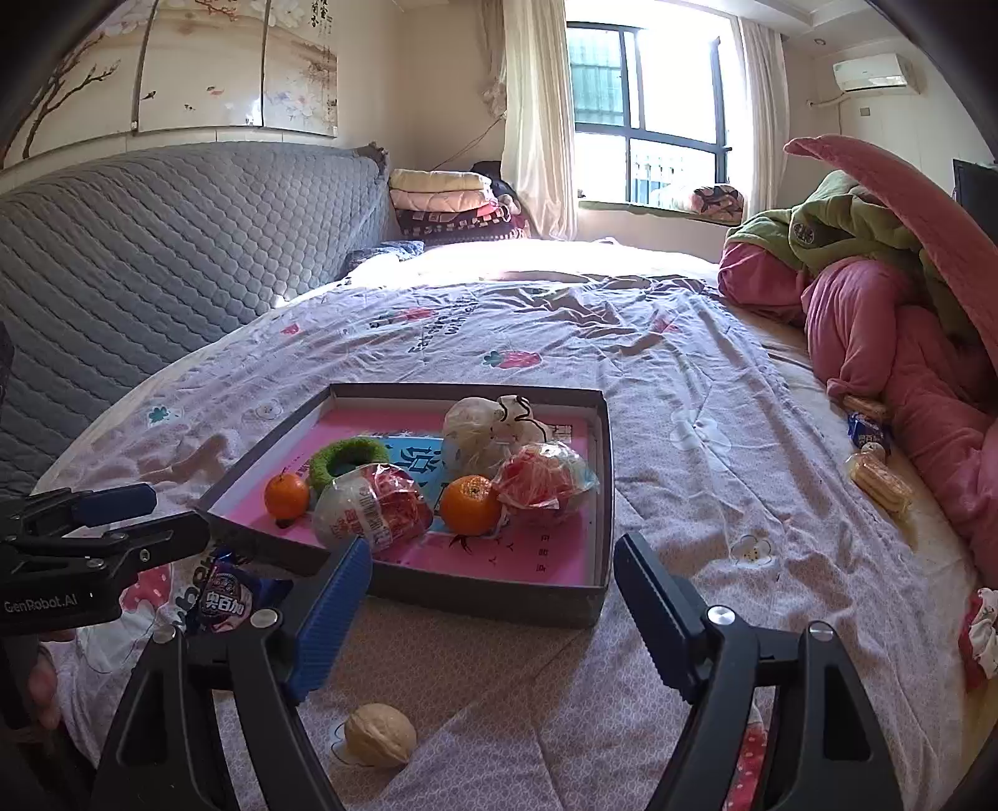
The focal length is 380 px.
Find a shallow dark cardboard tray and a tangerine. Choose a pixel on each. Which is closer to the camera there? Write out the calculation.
Shallow dark cardboard tray: pixel (535, 604), depth ≈ 18.2 cm
Tangerine: pixel (469, 502), depth ≈ 23.2 cm
Depths: 18.2 < 23.2
Closer: shallow dark cardboard tray
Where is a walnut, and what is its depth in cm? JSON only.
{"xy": [379, 733], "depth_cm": 12.6}
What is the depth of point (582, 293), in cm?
71.6
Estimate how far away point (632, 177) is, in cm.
269.6
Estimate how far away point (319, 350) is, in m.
0.553
